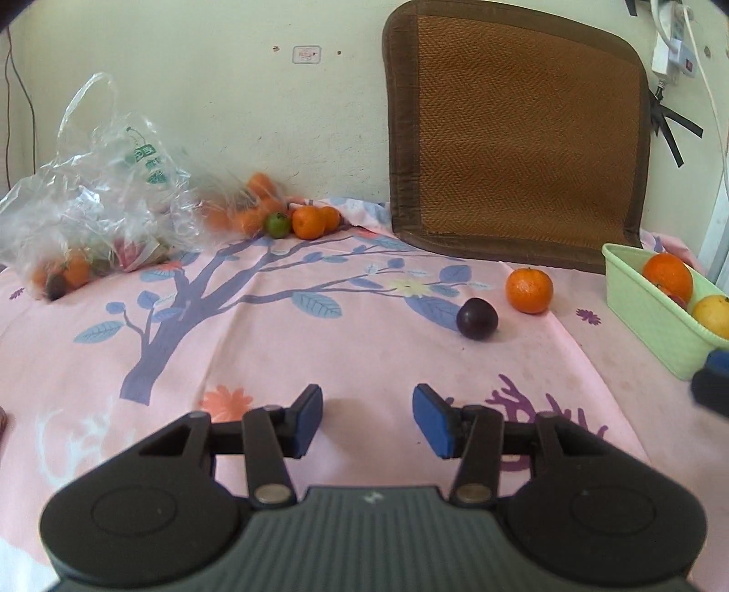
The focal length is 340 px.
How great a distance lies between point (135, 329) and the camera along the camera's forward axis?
201 mm

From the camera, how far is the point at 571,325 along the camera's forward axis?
0.242 metres

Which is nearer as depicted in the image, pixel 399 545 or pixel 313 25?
pixel 399 545

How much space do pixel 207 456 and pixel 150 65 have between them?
50.1 cm

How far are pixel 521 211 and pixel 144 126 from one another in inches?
18.75

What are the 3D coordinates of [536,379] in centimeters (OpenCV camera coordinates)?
(10.2, 4.1, 19.1)

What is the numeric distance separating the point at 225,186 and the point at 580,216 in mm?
460

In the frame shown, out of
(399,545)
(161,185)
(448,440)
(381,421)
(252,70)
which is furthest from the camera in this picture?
(252,70)

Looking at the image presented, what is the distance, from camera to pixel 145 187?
286mm

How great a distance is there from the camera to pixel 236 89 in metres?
0.330

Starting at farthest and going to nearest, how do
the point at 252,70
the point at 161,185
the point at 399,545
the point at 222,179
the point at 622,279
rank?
1. the point at 222,179
2. the point at 252,70
3. the point at 161,185
4. the point at 622,279
5. the point at 399,545

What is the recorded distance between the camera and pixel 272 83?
1.085 feet

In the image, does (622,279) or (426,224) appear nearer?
(622,279)

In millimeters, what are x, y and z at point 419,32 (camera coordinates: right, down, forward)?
(53, -320, 285)

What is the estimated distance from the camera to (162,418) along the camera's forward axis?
0.476ft

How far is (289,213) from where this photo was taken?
0.393m

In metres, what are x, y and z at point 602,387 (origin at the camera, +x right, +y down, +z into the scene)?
(0.146, 0.047, 0.177)

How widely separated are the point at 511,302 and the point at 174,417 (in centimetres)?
24.6

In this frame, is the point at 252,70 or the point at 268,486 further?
the point at 252,70

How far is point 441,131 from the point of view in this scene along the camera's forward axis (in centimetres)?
35.8

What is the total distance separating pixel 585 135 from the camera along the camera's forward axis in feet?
1.100

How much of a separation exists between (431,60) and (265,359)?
0.362m

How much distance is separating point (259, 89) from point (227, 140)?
0.079m
